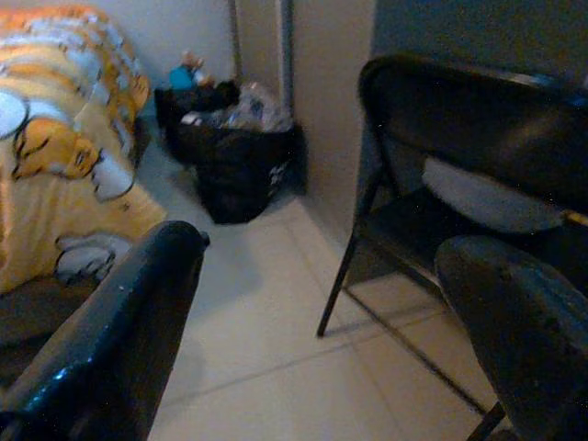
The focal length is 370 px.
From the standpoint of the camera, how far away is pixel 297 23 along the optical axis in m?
1.110

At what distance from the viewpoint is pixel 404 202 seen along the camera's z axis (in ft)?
2.569

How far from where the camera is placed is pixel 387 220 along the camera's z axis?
0.745 metres

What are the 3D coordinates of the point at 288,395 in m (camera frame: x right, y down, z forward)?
(-0.009, 0.393, 0.815)

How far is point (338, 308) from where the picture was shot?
3.301ft

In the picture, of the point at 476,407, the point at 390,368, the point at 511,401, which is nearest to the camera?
the point at 511,401

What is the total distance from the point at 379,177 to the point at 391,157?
0.047m

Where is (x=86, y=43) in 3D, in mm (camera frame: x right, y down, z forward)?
(-634, -533, 1138)

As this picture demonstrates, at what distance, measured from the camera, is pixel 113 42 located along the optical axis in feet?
4.620

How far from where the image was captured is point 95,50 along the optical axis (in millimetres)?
1145

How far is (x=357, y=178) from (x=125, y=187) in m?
0.517

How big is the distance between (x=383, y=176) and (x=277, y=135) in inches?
21.83

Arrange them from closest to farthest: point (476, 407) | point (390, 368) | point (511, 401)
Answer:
1. point (511, 401)
2. point (476, 407)
3. point (390, 368)

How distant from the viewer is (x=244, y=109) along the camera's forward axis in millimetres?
1293

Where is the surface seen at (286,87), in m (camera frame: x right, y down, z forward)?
(-0.024, -0.456, 1.311)

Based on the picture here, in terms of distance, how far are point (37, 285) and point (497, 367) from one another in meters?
0.912

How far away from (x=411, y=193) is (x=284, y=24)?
74.1cm

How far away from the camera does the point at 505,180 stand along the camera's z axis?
495 mm

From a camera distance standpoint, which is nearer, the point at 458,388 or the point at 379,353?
the point at 458,388

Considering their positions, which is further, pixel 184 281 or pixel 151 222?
pixel 151 222

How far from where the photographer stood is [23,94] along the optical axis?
694 mm

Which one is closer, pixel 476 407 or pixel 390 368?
pixel 476 407

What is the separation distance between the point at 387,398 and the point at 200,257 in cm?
84.1
